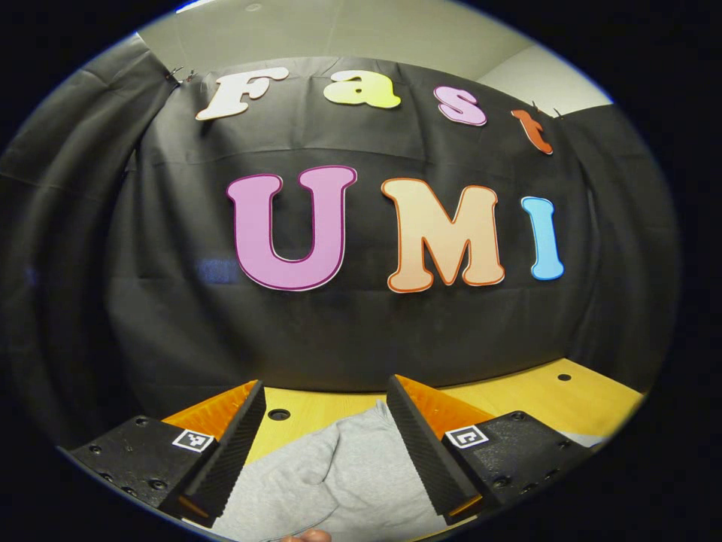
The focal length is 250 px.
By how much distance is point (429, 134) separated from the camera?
598 mm

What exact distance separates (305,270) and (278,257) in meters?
0.075

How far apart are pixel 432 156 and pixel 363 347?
0.616m

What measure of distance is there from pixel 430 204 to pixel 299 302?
1.388 feet

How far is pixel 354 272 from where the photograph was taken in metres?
0.559

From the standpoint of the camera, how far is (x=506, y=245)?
596 millimetres

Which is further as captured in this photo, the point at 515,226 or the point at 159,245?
the point at 515,226

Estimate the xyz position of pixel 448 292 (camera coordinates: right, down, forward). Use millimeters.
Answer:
(221, 59, 573)

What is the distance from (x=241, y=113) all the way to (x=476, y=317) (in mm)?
963

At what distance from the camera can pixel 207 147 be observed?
0.512m

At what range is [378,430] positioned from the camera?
38.3 centimetres

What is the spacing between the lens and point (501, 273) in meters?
0.591

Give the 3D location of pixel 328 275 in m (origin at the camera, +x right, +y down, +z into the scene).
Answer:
(-0.074, 0.011, 0.545)

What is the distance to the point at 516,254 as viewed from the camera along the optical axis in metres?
0.599

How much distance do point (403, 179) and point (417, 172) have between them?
2.40 inches

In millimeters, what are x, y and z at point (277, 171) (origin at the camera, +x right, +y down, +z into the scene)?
(-204, -291, 538)

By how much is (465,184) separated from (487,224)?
138mm

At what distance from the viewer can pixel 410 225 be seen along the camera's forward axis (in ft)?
1.849

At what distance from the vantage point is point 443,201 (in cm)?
58.1
